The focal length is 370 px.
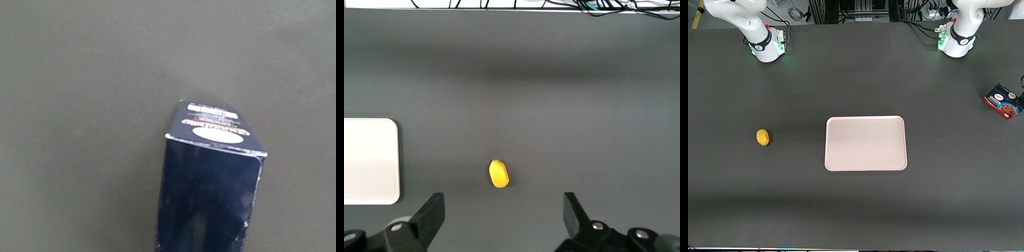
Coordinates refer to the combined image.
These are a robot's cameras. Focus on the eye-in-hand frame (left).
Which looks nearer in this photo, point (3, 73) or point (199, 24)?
point (199, 24)

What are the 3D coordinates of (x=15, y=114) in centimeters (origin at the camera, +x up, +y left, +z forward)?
(0.8, 11.0, 28.2)

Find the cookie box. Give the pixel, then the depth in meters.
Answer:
(205, 250), 0.156 meters

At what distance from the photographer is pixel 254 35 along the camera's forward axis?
255 millimetres

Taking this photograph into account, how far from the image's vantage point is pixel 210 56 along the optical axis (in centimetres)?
26.0

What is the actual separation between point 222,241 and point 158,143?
129 millimetres

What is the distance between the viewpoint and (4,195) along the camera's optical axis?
294 millimetres

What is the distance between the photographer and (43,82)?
27.6 cm

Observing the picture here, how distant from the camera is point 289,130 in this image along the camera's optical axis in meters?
0.263

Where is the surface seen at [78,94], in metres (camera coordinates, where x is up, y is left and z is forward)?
(0.022, 0.063, 0.275)

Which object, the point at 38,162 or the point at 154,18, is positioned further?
the point at 38,162

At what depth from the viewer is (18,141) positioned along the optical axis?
0.937 ft

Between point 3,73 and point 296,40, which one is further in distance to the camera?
point 3,73

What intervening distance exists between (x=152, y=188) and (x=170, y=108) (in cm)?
6.2

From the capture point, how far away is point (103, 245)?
0.294 meters

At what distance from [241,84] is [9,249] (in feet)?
0.736

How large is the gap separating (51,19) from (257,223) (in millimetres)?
209

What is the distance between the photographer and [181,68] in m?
0.264
